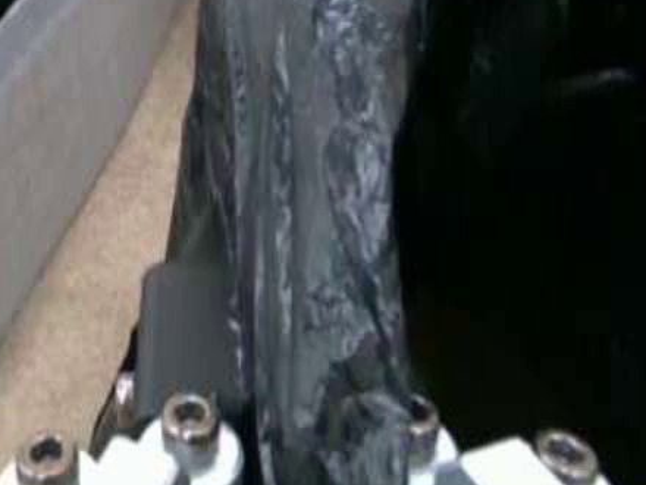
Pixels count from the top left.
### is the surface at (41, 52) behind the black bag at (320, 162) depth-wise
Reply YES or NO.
YES.

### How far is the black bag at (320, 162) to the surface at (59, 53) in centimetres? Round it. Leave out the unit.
63

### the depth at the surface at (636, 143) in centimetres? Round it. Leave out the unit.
21

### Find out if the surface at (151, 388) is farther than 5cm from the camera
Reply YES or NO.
YES.

